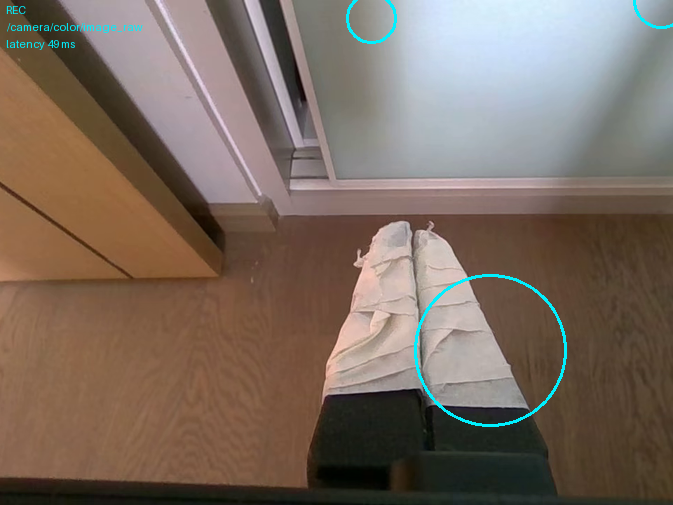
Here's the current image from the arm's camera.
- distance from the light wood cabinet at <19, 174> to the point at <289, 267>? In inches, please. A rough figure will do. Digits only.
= 16
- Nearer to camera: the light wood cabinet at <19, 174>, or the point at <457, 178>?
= light wood cabinet at <19, 174>
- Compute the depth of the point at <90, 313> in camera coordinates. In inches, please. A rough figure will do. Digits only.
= 32
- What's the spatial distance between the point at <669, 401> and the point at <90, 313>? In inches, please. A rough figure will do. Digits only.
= 37
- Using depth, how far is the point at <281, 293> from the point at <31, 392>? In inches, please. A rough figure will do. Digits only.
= 17
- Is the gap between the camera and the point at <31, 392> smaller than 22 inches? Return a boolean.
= false
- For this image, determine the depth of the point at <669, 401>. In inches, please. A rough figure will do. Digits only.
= 25
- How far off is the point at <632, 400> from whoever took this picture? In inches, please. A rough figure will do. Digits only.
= 25
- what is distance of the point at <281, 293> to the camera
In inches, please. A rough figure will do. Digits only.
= 31
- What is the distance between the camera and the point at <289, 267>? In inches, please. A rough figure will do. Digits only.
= 32
